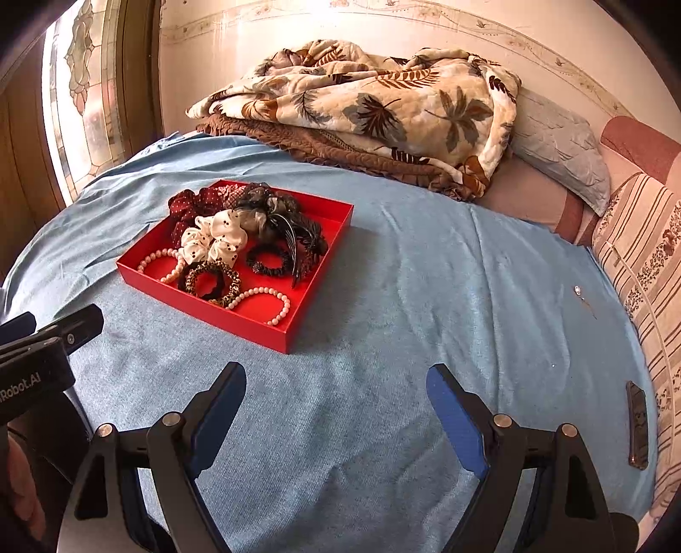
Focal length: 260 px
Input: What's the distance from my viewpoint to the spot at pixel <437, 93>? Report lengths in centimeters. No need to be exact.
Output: 40 centimetres
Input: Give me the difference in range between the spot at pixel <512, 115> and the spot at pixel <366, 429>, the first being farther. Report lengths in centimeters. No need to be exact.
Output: 17 centimetres
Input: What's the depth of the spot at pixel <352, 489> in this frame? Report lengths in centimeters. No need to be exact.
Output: 15 centimetres
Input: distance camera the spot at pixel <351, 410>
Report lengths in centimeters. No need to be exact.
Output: 20 centimetres
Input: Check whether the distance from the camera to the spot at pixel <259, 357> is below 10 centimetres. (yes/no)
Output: No
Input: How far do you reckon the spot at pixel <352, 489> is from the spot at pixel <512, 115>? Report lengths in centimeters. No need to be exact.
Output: 66 centimetres
